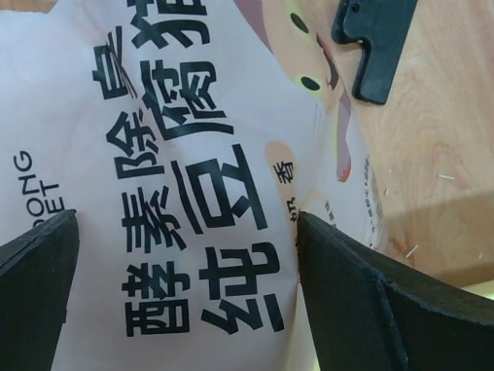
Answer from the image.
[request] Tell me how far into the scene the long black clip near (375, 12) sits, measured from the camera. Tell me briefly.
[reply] Depth: 25.8 cm.
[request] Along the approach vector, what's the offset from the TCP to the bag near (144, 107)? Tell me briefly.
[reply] Approx. 2.4 cm.
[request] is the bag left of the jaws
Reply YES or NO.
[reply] YES
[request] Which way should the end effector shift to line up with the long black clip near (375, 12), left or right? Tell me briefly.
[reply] Right, as far as I can tell.
